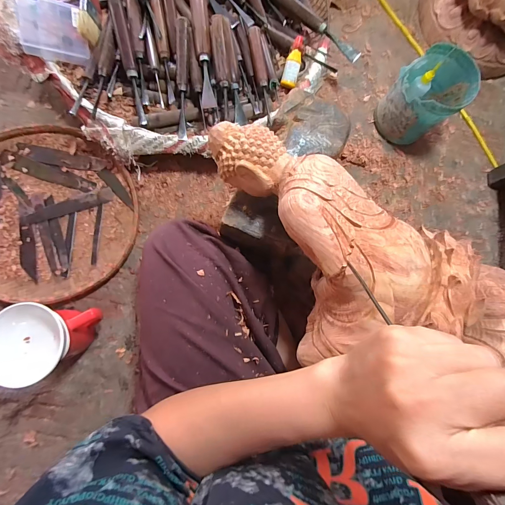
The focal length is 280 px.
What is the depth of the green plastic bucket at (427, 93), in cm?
50.3
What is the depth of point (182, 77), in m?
0.439
